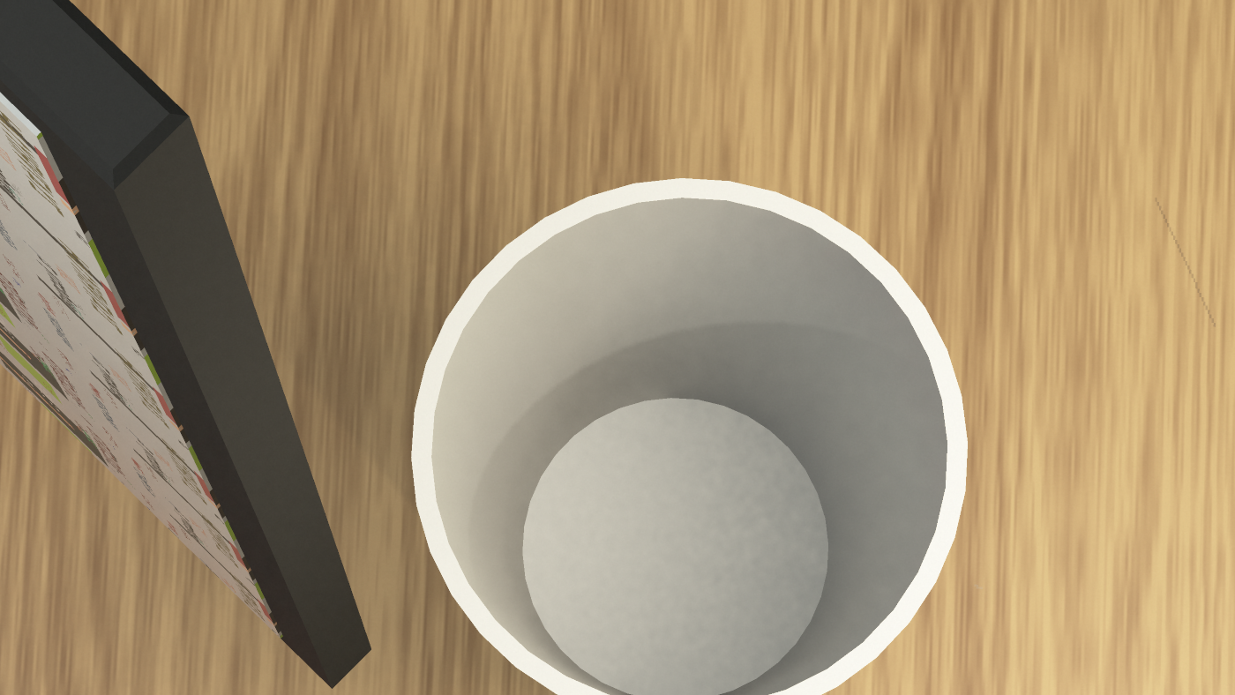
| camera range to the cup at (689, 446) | 0.85 m. |
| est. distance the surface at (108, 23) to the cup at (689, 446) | 0.13 m. |
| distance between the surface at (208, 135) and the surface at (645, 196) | 0.14 m. |
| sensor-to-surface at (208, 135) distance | 0.87 m. |
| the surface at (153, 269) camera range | 0.41 m. |
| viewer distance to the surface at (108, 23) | 0.87 m. |
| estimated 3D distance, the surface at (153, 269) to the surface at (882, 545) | 0.39 m. |
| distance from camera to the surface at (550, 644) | 0.83 m. |
